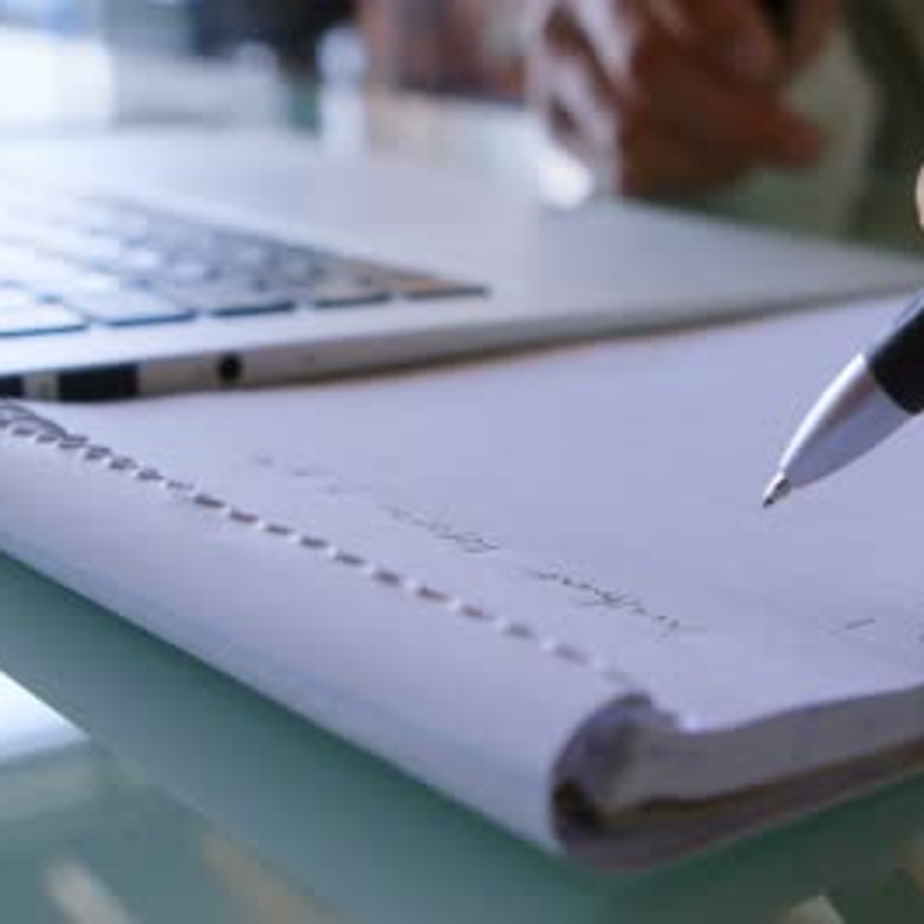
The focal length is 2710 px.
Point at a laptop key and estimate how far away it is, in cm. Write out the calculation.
Position in the image: (236, 299)
Opposite edges: (169, 292), (295, 302)
Span in pixels = √((295 − 169)² + (302 − 292)²) = 126 px
Physical span ≈ 2.2 cm
Distance from the camera = focal length × physical span / span in pixels = 2710 × 2.2 / 126 = 47.3 cm
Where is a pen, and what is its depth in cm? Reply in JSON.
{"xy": [894, 376], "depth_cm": 35.1}
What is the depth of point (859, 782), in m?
0.317
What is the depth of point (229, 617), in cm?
33.0
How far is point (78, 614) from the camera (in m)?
0.364
